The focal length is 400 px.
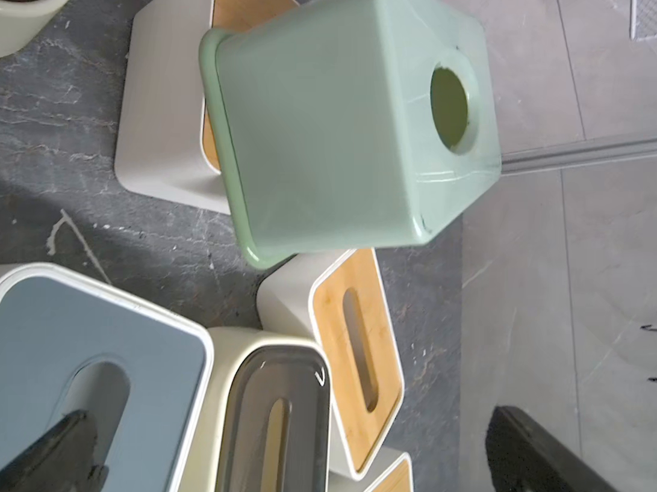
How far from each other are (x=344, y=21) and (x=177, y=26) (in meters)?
0.122

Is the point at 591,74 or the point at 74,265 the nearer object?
the point at 74,265

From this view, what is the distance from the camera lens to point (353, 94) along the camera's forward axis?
164 millimetres

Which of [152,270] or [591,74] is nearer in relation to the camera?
[152,270]

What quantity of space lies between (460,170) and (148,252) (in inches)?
8.12

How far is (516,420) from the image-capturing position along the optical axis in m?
0.095

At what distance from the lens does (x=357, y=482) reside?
0.389 meters

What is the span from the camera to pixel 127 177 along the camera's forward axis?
0.244 metres

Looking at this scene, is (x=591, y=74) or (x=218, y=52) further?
(x=591, y=74)

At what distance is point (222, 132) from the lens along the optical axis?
0.203 meters

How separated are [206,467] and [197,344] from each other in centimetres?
6.2

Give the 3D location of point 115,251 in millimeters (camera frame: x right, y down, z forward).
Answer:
(-138, 3, 253)

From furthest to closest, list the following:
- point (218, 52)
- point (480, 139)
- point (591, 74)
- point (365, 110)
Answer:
point (591, 74) → point (480, 139) → point (218, 52) → point (365, 110)

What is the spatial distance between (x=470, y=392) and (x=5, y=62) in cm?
88.2

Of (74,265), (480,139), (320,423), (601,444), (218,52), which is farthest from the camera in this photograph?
(601,444)

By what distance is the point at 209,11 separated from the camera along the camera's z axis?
209 mm

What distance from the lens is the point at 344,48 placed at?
0.161m

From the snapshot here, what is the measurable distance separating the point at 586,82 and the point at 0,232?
2.614 feet

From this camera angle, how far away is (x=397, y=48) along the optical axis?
0.157 metres

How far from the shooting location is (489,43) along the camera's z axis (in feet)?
2.001

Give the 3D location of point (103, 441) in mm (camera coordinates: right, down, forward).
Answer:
(-106, 86, 190)

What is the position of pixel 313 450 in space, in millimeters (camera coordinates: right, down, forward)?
(-12, 138, 308)

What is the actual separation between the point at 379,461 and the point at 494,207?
0.655 m
